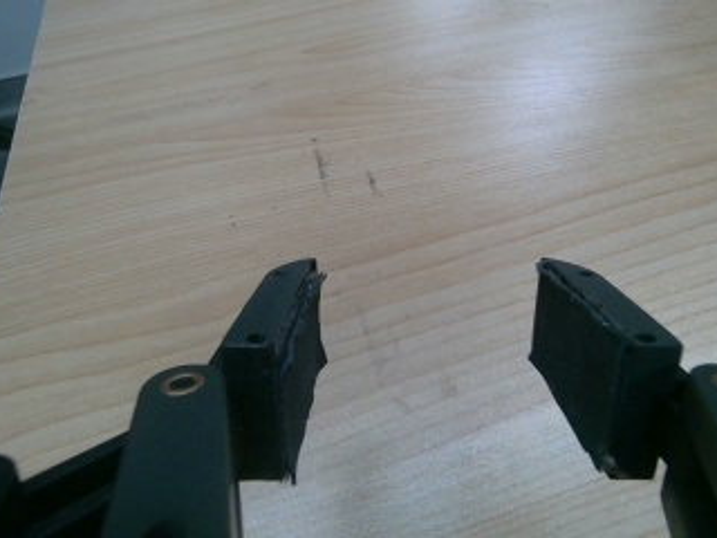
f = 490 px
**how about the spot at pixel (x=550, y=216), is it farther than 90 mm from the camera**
yes

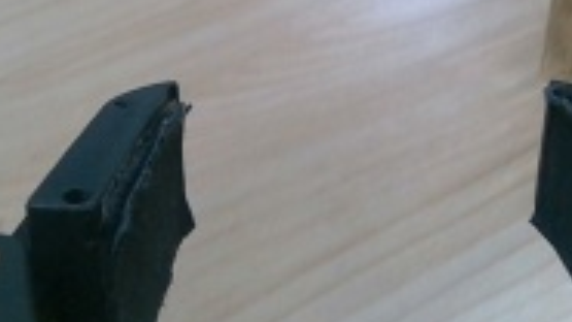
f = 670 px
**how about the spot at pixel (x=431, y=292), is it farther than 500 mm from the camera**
no

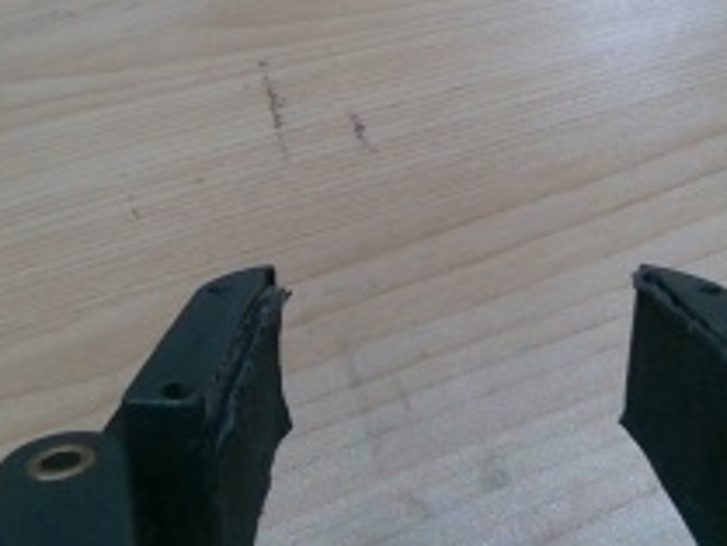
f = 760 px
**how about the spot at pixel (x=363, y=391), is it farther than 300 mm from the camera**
no

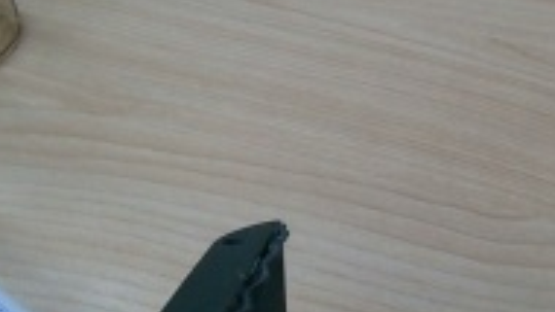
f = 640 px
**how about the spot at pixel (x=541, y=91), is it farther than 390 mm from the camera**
no

